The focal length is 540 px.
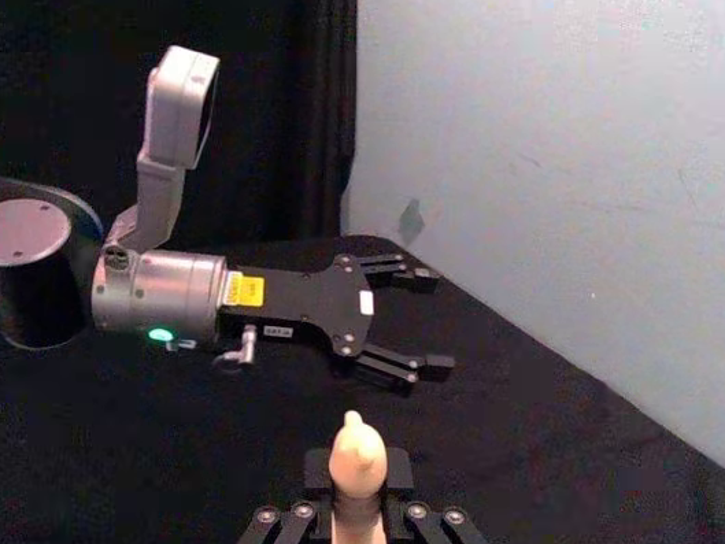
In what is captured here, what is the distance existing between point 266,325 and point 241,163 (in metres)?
0.651

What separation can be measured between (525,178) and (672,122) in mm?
168

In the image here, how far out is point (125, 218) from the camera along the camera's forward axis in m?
0.301

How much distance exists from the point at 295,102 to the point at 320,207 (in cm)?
18.5

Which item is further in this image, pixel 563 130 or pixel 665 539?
pixel 563 130

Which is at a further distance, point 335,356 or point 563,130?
point 563,130

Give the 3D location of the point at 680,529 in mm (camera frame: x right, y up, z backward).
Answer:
(215, -175, -368)

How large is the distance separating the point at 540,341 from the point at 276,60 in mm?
614

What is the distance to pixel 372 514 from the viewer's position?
0.478 feet

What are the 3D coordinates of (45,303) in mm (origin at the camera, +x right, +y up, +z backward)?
(-185, -18, -303)

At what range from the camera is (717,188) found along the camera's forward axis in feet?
1.399

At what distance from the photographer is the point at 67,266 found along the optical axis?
0.303 meters

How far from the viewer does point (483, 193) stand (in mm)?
668

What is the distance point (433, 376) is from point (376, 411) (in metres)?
0.142

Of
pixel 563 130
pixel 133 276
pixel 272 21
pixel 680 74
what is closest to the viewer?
pixel 133 276

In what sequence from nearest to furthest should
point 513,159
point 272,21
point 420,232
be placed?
point 513,159, point 420,232, point 272,21

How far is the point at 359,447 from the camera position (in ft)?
0.456

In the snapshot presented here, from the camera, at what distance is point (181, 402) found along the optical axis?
1.456 feet

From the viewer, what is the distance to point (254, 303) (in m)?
0.332

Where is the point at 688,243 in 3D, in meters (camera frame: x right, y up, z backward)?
(0.262, 0.023, -0.449)

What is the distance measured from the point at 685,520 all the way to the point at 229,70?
821mm

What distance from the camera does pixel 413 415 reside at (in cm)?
46.1
